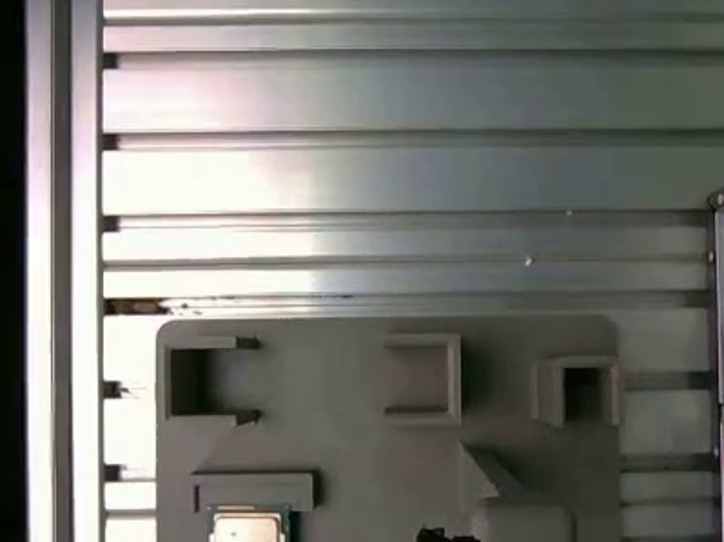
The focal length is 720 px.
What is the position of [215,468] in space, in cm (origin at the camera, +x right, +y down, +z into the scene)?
(-6.9, 9.3, 33.5)

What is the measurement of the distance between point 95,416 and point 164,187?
0.376ft

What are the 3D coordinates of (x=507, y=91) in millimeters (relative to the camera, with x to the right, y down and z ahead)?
(71, -87, 354)

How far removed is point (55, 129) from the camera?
366 mm

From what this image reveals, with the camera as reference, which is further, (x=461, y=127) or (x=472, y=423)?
(x=461, y=127)

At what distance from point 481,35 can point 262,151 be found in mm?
121

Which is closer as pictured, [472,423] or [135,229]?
[472,423]

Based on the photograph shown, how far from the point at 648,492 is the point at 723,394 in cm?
5.8

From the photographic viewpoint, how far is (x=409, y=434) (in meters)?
0.33

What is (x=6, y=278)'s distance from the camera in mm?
1213

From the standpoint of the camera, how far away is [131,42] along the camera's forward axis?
368 mm

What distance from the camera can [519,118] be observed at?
0.35m

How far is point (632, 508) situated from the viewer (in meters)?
0.33

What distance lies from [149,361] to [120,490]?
6.3 centimetres

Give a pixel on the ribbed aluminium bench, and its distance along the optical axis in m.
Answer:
(389, 71), 0.359 m

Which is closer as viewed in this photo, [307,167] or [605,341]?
[605,341]

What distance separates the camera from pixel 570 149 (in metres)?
0.35

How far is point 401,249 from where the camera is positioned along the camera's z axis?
13.75 inches
